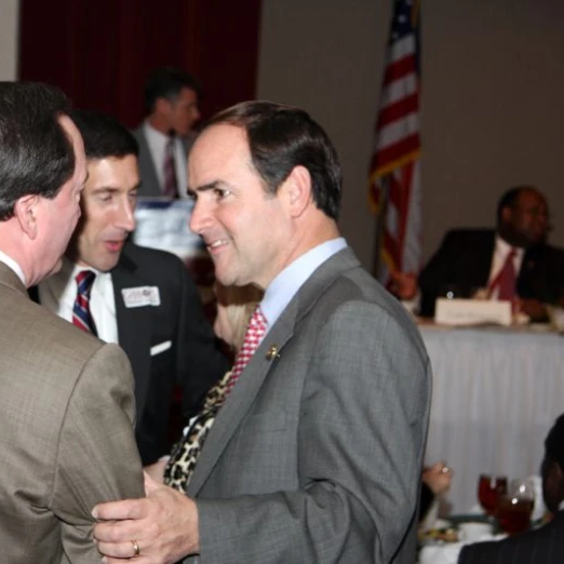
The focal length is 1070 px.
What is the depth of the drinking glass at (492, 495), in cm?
316.2
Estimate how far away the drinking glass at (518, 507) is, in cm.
295.9
